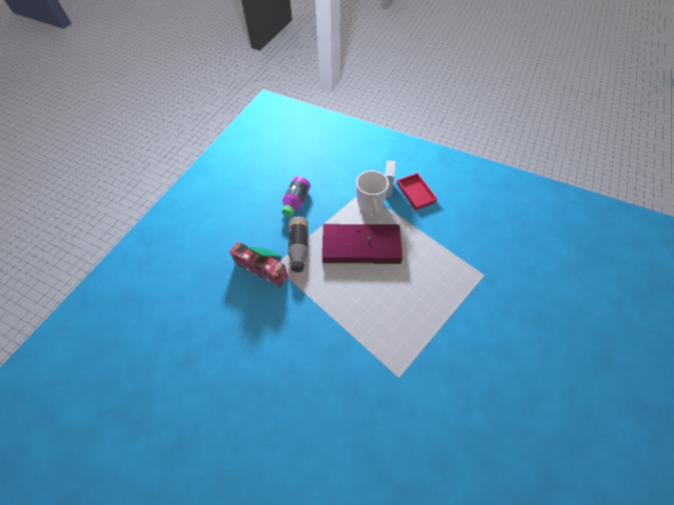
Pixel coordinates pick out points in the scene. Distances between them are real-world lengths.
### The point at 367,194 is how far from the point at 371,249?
14 cm

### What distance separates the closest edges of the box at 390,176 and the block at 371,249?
11 cm

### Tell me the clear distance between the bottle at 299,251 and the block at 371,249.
3 cm

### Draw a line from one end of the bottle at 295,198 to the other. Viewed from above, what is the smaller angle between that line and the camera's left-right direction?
72 deg

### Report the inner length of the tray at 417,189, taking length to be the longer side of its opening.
9 cm

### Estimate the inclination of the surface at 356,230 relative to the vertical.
90 deg

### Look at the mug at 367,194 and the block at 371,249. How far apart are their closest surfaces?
2 cm

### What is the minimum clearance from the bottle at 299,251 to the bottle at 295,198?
2 cm

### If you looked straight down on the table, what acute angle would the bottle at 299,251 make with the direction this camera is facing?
1 deg

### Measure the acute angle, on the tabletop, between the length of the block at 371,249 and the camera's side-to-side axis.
1 deg

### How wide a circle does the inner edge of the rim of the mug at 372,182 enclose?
7 cm

